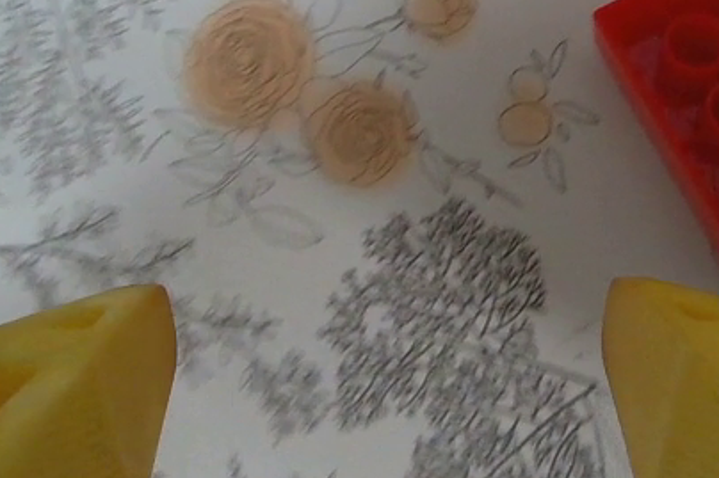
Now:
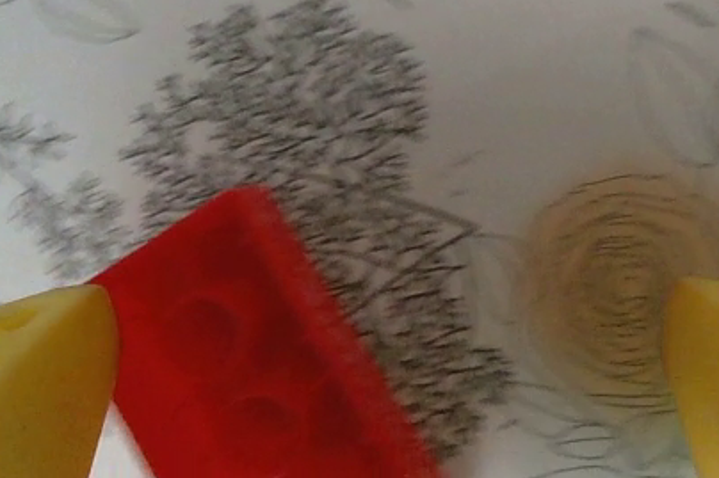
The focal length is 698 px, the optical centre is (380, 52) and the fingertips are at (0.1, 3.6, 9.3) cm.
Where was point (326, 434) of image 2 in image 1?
out of view
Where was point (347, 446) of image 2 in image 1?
out of view
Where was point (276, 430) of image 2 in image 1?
out of view
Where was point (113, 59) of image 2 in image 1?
[307, 260]
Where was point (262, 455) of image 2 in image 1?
out of view
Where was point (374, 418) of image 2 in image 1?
out of view
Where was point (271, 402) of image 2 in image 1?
out of view
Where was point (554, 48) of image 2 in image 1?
[641, 231]
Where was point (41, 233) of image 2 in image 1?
[263, 398]
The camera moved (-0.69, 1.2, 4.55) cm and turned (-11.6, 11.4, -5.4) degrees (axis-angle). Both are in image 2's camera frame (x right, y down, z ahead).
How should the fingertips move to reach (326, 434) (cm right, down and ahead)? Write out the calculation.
Match in image 1: out of view, so can't triangulate
Depth by eye ≈ 9.6 cm
Right of the camera = (x - centre x) · depth / focal length = (326 - 380) · 9.6 / 698 = -0.7 cm
Down from the camera = (y - centre y) · depth / focal length = (434 - 52) · 9.6 / 698 = 5.3 cm
Offset = (right, down, depth) - fingertips = (-0.7, 5.3, 9.6) - (0.1, 3.6, 9.3) = (-0.8, 1.7, 0.3) cm
Between the fingers? maybe
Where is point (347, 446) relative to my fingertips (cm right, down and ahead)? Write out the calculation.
Match in image 1: out of view, so can't triangulate
Depth by eye ≈ 9.6 cm
Right of the camera = (x - centre x) · depth / focal length = (347 - 380) · 9.6 / 698 = -0.5 cm
Down from the camera = (y - centre y) · depth / focal length = (446 - 52) · 9.6 / 698 = 5.4 cm
Offset = (right, down, depth) - fingertips = (-0.5, 5.4, 9.6) - (0.1, 3.6, 9.3) = (-0.6, 1.8, 0.3) cm
Between the fingers? no
